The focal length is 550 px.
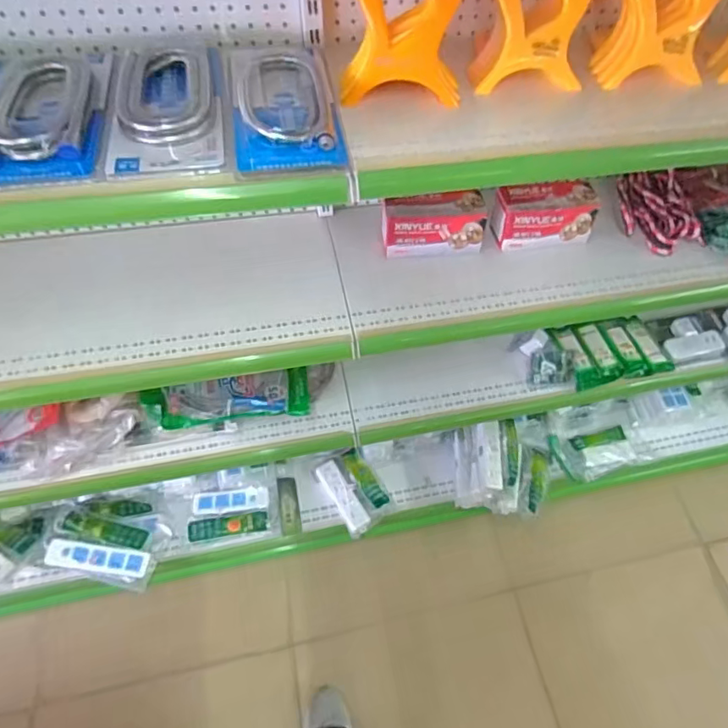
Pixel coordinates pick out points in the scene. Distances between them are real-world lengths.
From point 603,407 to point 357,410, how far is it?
0.92 m

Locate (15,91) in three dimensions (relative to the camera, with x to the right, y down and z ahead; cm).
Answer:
(-44.7, -35.2, 72.5)

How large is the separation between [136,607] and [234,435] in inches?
32.24

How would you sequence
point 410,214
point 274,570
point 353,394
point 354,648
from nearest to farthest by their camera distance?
point 410,214, point 353,394, point 354,648, point 274,570

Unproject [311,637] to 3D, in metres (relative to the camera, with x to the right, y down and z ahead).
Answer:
(-0.146, 0.769, 1.585)

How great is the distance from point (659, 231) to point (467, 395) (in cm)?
57.0

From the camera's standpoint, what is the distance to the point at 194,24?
83.7 cm

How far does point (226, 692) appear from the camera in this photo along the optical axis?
1.57 metres

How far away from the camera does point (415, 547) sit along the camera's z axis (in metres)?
1.65

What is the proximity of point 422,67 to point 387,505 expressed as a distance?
3.931ft

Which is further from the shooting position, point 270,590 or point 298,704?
point 270,590

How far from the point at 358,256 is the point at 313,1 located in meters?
0.44

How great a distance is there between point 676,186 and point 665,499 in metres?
1.15

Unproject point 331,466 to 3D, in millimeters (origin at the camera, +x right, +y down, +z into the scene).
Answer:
(-93, 303, 1636)

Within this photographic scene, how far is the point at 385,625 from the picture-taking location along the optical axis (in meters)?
1.56

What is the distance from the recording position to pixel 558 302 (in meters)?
0.99

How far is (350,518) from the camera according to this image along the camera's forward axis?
5.031ft

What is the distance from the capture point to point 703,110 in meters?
0.85

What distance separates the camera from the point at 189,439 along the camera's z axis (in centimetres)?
122.1

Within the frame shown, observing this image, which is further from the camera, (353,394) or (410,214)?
(353,394)

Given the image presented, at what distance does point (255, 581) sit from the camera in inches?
66.74

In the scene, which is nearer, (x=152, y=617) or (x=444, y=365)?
(x=444, y=365)

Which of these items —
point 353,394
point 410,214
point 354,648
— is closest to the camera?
point 410,214
